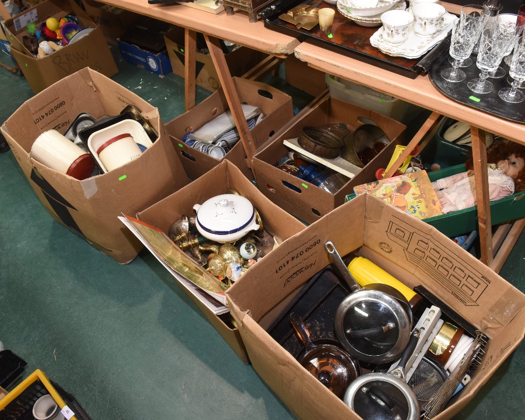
**The cardboard box at x=198, y=196 and the white plastic storage box at x=372, y=100: which of them is farther from the lens?**
The white plastic storage box

**Is the kitchen utensil at x=370, y=318's width bigger than 9 centimetres?**
Yes

**I'm curious how wide the cardboard box at x=198, y=196 is. Round it. Don't use digits.**
Forty-six centimetres

